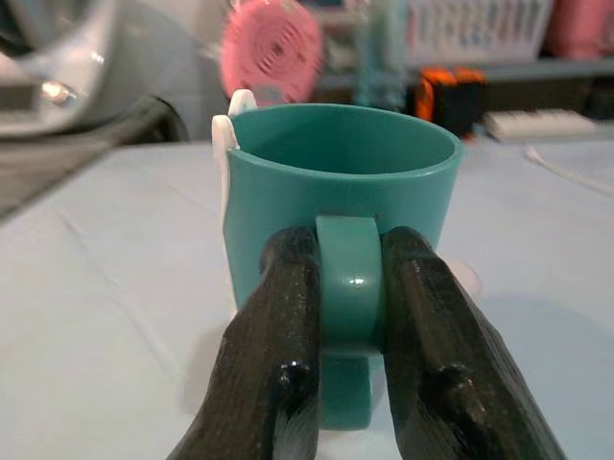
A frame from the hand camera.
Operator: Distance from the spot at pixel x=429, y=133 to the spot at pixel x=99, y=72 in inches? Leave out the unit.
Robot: 25.8
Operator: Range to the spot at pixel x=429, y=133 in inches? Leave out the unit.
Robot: 5.8
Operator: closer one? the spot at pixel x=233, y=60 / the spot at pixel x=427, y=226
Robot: spot at pixel x=427, y=226
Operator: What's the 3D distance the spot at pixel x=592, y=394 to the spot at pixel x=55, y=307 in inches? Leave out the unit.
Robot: 11.6
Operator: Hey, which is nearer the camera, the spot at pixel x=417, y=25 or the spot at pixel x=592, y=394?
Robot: spot at pixel x=592, y=394
